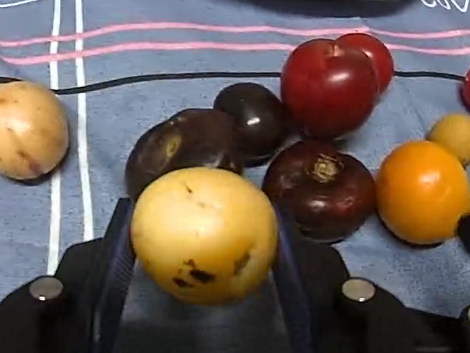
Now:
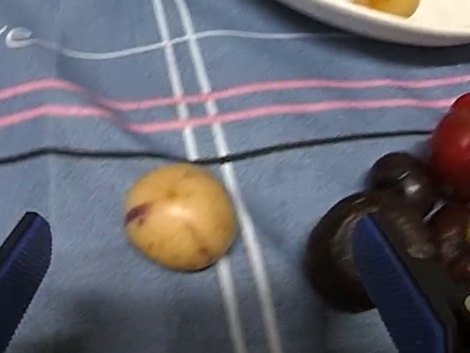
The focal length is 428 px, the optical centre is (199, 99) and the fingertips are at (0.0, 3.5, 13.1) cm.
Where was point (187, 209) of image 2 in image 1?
[11, 114]
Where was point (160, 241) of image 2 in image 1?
out of view
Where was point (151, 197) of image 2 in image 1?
out of view
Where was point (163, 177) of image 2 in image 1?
[2, 89]
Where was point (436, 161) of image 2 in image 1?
[285, 95]
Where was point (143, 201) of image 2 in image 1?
out of view
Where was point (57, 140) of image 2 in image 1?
out of view
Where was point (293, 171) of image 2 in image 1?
[141, 101]
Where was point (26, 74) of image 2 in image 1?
out of view
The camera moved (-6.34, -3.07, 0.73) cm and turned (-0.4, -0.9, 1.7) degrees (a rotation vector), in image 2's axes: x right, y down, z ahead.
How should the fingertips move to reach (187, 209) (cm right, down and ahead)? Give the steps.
Same point in image 1: (11, 114)
Lens distortion: too large to triangulate
Depth by eye ≈ 14.1 cm
Right of the camera = (x - centre x) * depth / focal length = (187 - 199) * 14.1 / 428 = -0.4 cm
Down from the camera = (y - centre y) * depth / focal length = (209 - 99) * 14.1 / 428 = 3.6 cm
From the fingertips = (right, down, depth) - fingertips = (-0.4, 3.6, 14.1) - (0.0, 3.5, 13.1) = (-0.4, 0.1, 1.0) cm
Between the fingers? maybe
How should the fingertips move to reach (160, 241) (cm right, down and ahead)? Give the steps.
Same point in image 1: out of view, so can't triangulate
Depth by eye ≈ 14.0 cm
Right of the camera ≈ -1.4 cm
Down from the camera ≈ 4.9 cm
From the fingertips = (right, down, depth) - fingertips = (-1.4, 4.9, 14.0) - (0.0, 3.5, 13.1) = (-1.4, 1.4, 0.9) cm
Between the fingers? maybe
